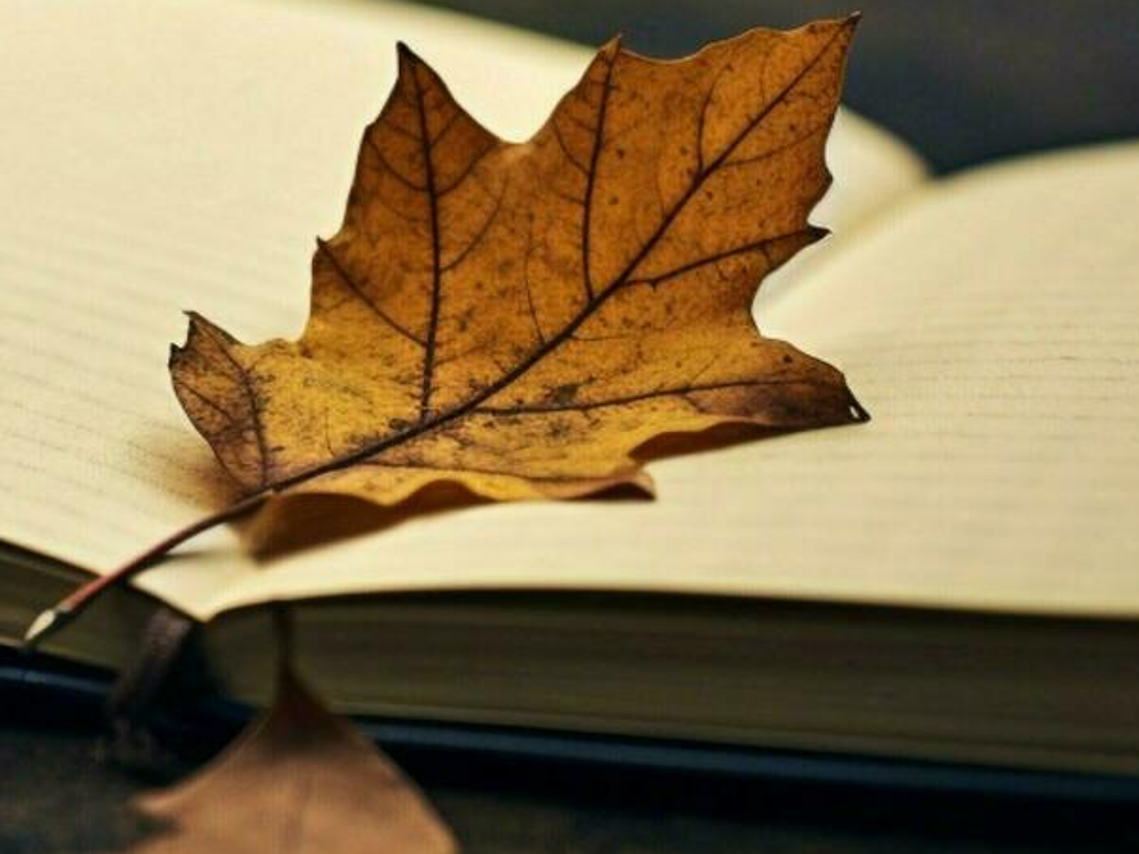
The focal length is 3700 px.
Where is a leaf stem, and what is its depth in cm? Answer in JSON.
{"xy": [137, 567], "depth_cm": 36.1}
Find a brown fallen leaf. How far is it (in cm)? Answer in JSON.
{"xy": [532, 290], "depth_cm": 39.4}
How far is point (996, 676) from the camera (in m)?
0.35
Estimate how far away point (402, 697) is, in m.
0.36
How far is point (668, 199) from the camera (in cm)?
39.3
